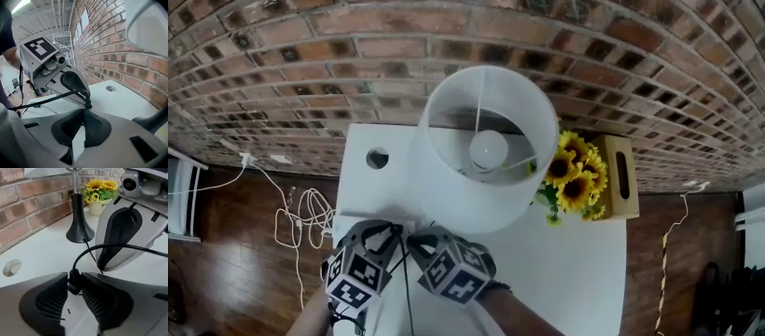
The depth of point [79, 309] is 5.3 inches.
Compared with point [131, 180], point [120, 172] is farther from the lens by 34.0 inches.
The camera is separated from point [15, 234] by 8.8 inches.
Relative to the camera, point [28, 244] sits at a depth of 9.5 inches.
